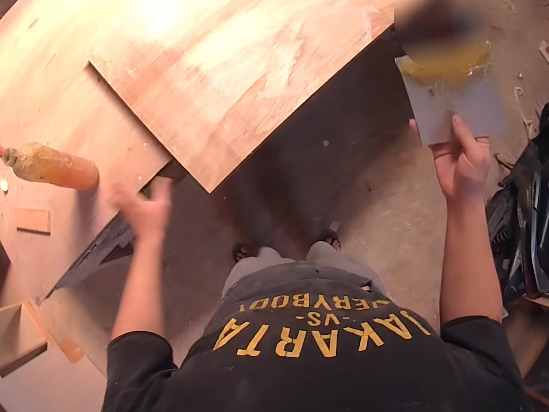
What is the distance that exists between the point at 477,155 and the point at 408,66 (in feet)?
0.471

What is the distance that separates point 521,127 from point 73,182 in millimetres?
2588

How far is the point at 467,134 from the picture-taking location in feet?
1.019

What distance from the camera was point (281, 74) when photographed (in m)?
0.646

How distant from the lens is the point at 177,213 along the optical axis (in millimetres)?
1430

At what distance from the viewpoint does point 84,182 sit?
59.6 cm

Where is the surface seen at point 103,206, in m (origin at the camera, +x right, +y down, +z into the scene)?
(-0.443, 0.006, 0.662)

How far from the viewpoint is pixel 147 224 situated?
1.682 feet

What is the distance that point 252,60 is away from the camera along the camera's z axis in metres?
0.648

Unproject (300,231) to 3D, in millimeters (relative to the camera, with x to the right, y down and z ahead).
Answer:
(136, 130, 1496)

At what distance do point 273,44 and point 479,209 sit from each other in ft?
1.945

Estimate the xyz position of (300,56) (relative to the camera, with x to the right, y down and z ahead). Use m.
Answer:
(0.062, -0.365, 0.646)

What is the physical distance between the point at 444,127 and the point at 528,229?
0.947 meters

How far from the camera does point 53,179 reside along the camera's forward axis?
497 mm

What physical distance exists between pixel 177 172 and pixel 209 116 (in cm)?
33.7

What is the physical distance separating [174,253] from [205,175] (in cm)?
92.6

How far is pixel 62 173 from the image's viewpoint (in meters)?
0.512

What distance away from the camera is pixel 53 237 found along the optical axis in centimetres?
65.9
